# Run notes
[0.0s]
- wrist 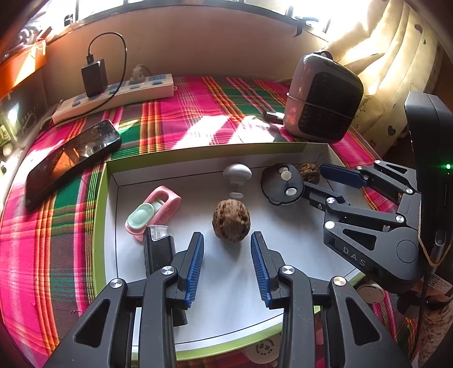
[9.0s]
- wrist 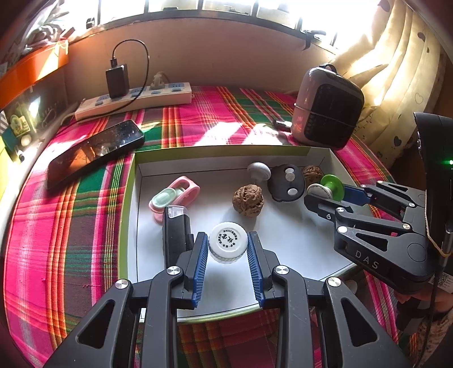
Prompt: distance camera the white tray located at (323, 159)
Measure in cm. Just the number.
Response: 22

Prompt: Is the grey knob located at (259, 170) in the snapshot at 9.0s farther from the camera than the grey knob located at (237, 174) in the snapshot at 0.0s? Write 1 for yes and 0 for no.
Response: 1

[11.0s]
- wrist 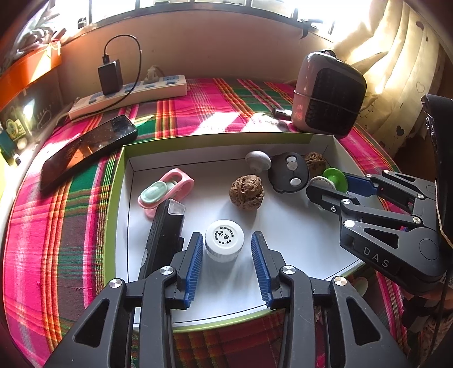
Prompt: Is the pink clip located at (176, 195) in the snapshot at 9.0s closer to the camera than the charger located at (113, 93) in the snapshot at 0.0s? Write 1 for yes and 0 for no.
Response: 1

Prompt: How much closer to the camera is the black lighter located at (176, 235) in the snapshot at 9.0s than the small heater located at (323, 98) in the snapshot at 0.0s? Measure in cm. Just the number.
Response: 6

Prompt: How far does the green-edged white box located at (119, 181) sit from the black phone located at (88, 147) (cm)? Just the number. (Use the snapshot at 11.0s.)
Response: 12

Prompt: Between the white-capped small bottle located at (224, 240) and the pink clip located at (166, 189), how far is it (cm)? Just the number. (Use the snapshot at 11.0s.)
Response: 6

